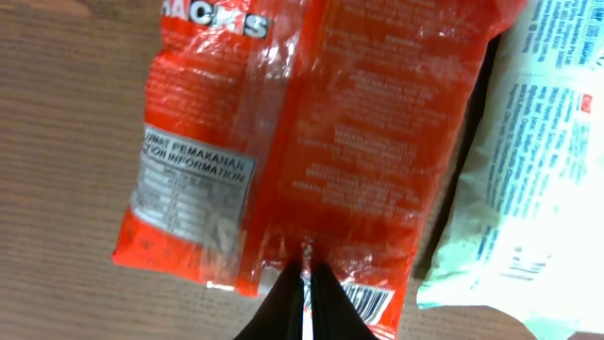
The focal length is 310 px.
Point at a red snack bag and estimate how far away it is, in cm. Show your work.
Location: (353, 70)
Edge pixels: (148, 84), (445, 166)
Size in pixels = √((445 − 148)² + (166 − 84)²) = 308 px
Actual size ≈ 9.6 cm
Distance from the camera = focal length × actual size ÷ size in pixels = 310 × 9.6 ÷ 308 = 9.7 cm
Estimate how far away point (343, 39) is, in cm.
8.9
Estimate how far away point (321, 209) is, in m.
0.10
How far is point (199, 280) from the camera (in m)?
0.10
